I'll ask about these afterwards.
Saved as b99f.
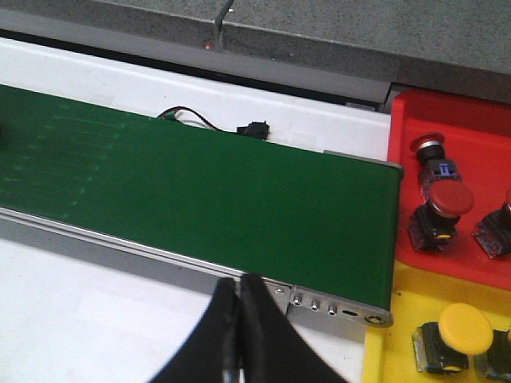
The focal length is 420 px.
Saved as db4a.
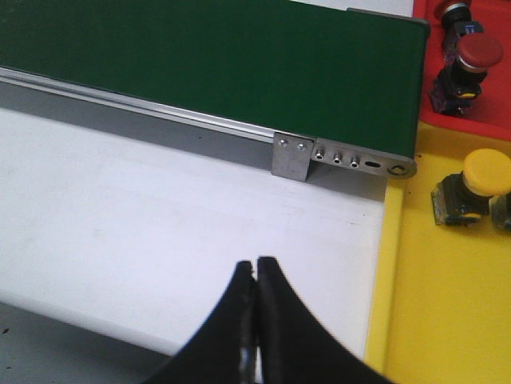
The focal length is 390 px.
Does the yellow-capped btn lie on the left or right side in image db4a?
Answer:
right
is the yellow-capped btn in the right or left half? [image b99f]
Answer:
right
